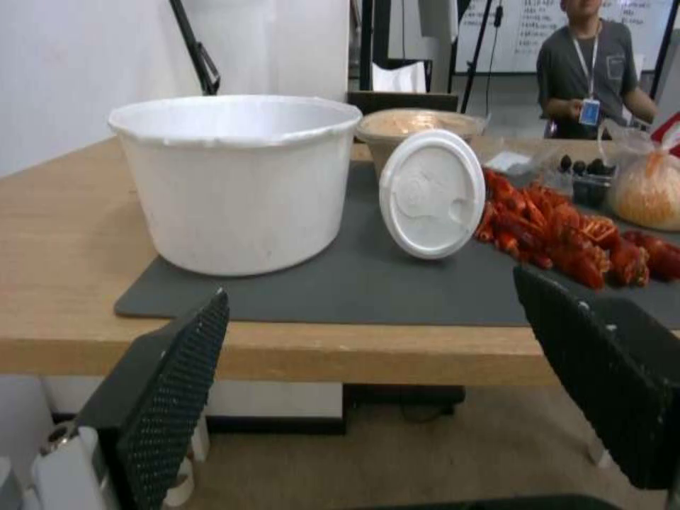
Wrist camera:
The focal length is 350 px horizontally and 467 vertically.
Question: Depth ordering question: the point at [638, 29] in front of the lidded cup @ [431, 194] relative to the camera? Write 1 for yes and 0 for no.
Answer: 0

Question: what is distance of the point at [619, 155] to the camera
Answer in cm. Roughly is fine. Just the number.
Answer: 43

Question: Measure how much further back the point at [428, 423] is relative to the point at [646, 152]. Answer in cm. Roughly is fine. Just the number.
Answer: 79

